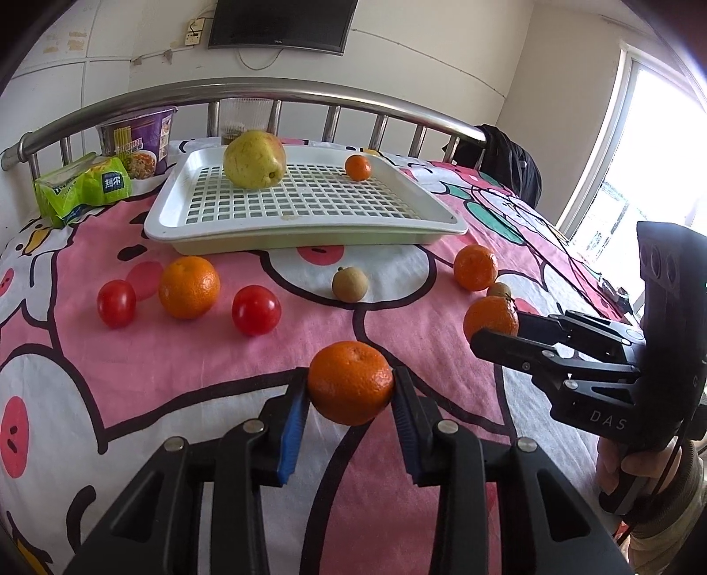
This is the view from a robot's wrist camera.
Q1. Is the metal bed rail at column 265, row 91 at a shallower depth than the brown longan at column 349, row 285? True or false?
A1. false

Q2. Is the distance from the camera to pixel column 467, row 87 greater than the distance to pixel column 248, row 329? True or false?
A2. true

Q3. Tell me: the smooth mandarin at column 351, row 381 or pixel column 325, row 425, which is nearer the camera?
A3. smooth mandarin at column 351, row 381

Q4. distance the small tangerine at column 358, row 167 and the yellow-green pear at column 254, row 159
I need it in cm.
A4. 15.1

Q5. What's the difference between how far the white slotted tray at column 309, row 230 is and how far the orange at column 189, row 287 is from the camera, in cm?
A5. 5.7

